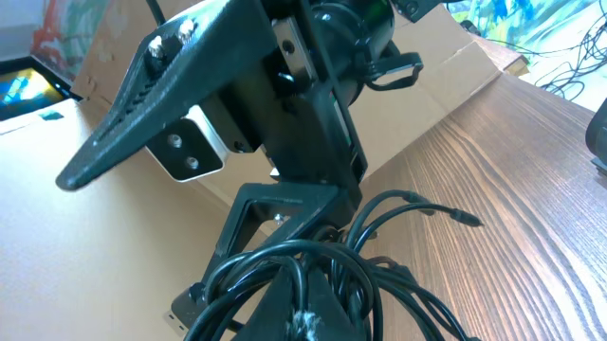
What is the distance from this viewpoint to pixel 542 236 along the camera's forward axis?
37.3cm

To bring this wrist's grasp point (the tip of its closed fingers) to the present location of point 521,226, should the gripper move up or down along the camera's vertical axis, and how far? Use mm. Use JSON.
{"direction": "down", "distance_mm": 40}

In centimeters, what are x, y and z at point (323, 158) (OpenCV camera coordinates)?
(0.9, -0.6, 14.8)

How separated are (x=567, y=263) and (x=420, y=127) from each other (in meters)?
0.51

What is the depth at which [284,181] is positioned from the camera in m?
0.17

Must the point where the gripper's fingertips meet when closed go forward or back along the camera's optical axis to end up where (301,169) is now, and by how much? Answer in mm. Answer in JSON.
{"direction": "forward", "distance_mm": 67}

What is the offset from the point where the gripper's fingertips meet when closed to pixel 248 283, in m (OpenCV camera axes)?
(-0.018, 0.004, 0.007)

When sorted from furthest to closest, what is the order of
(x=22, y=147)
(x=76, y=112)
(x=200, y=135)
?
(x=76, y=112), (x=22, y=147), (x=200, y=135)

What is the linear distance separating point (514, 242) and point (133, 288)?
708 millimetres

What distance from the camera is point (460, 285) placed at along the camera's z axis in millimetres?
416

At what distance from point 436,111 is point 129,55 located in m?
0.80

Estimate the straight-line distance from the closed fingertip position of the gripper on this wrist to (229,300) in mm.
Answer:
26

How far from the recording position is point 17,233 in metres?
0.58

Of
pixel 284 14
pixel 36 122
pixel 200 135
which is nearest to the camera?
pixel 284 14

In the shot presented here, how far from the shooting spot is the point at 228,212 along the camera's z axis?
983 mm

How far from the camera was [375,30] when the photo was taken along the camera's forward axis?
19.0cm

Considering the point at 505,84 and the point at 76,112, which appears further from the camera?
the point at 76,112

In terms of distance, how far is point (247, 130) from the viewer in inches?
6.33

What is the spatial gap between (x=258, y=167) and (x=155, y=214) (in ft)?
1.00

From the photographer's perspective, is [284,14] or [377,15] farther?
[377,15]

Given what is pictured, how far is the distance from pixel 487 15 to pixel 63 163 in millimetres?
2284

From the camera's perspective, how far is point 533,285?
344mm

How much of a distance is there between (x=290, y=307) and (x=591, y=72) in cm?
213.3

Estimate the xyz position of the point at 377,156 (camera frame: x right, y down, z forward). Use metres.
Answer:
(0.202, -0.041, 0.853)

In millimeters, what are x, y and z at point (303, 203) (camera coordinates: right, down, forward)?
(-1, 16, 152)

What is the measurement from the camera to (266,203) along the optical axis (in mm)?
166

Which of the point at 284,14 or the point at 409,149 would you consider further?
the point at 409,149
